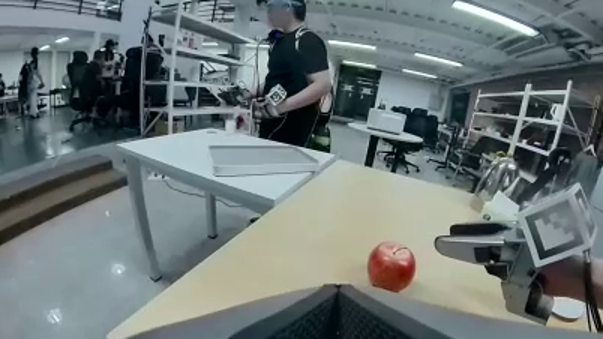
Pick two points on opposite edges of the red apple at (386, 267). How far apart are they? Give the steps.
Real span ≈ 7.4 cm
Endpoints: (368, 267), (416, 267)
Span in the image = 416 − 368 = 48 px
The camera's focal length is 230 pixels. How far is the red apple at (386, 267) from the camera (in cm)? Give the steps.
Depth = focal length × real span / span in the image = 230 × 7.4 / 48 = 35.5 cm
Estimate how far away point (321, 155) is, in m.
1.036
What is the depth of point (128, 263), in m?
1.033
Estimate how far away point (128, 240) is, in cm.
118.3
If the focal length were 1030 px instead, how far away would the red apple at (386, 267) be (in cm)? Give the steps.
Depth = focal length × real span / span in the image = 1030 × 7.4 / 48 = 158.8 cm
